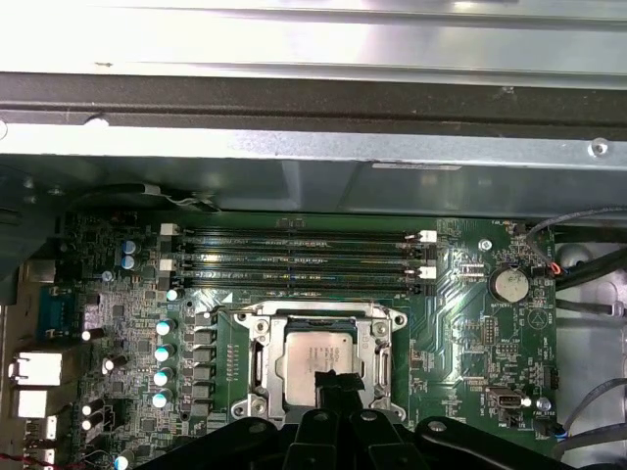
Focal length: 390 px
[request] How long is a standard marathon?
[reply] A standard marathon is about 42.2 kilometres long.
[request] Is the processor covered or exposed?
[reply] The processor is exposed, with no heatsink on top.
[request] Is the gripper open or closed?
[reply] The gripper looks closed, with its fingertips together.
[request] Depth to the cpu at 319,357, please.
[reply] The distance from the camera to the cpu at 319,357 is 223 millimetres.
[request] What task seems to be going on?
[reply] Assembling or servicing a computer
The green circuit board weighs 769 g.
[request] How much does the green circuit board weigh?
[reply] It weighs 769 g.
